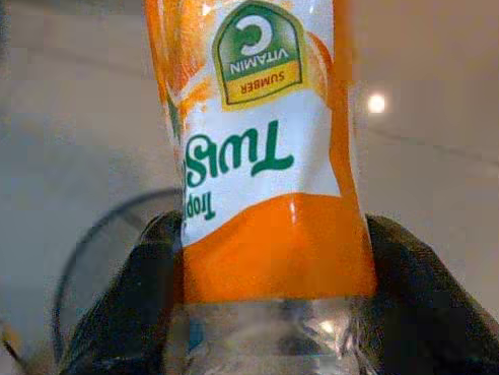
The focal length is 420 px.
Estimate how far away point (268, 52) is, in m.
0.074
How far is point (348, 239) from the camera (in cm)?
7.2
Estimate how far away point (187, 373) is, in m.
0.078
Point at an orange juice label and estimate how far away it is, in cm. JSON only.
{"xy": [248, 26], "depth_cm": 7.5}
